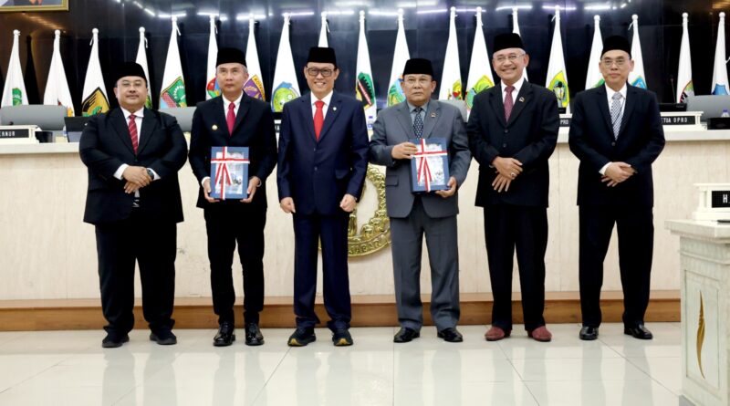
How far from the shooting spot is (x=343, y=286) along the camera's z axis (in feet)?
12.4

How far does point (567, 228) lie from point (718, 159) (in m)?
0.99

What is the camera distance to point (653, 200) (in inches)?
161

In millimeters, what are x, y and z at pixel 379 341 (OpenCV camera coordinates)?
(75, 737, 3791)

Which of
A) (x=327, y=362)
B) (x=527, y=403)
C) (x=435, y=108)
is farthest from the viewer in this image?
(x=435, y=108)

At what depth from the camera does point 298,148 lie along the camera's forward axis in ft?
12.4

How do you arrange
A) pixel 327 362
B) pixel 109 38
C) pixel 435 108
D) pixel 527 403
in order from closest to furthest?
pixel 527 403 → pixel 327 362 → pixel 435 108 → pixel 109 38

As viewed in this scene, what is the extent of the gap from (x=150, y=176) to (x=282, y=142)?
27.9 inches

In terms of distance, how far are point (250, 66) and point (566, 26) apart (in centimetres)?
389

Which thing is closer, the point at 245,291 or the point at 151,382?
the point at 151,382

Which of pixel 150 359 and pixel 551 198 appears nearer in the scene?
pixel 150 359

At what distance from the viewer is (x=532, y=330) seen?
3.79 metres

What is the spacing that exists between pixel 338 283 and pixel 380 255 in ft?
2.63

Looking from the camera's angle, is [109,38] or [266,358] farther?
[109,38]

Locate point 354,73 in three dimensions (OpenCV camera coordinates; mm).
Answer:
(-131, -1615, 8898)

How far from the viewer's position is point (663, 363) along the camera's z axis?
3.13 m

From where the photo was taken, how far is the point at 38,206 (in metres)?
4.57

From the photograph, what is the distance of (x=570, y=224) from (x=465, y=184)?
2.31 ft

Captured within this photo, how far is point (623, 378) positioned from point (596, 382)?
144 mm

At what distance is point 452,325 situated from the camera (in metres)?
3.79

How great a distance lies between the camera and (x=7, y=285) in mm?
4574

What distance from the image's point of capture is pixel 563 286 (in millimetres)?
4496

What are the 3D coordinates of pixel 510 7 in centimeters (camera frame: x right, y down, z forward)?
(181, -242, 886)
